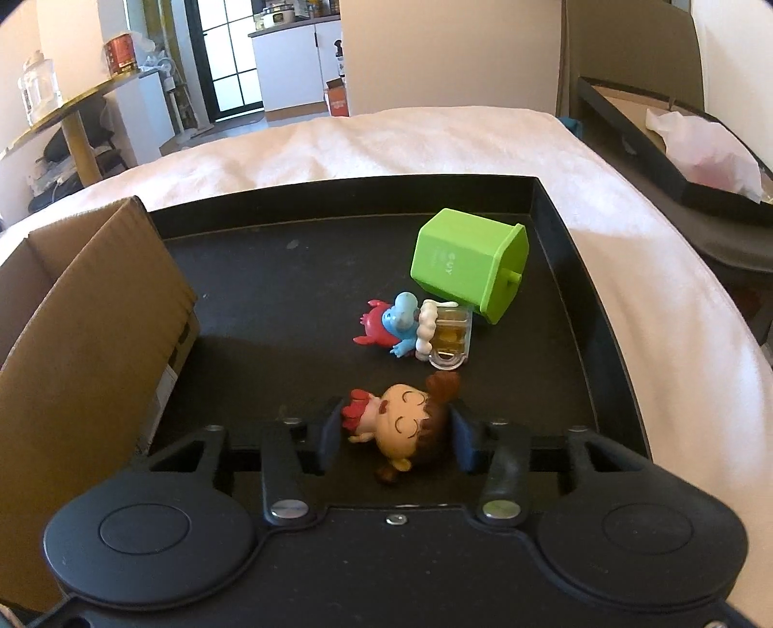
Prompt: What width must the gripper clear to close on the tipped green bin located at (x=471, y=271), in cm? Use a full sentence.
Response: The width of the tipped green bin located at (x=471, y=271) is 5.9 cm.

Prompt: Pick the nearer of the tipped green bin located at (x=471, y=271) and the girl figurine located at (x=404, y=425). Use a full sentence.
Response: Weighing the tipped green bin located at (x=471, y=271) against the girl figurine located at (x=404, y=425) for camera distance, the nearer is the girl figurine.

